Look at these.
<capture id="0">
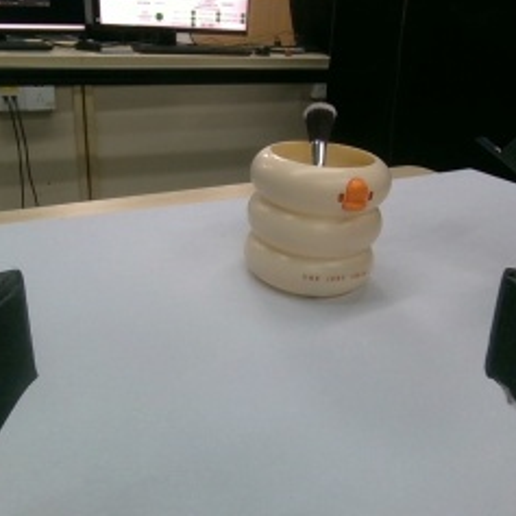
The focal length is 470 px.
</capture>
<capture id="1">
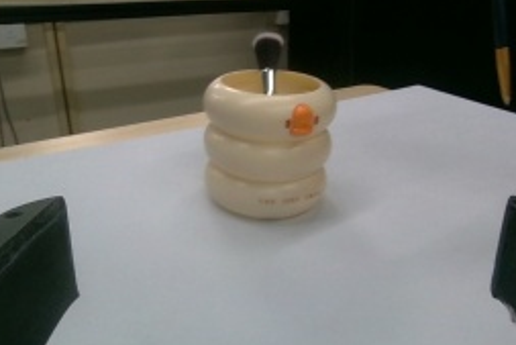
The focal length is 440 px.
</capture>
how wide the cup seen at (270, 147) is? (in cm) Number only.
9.7
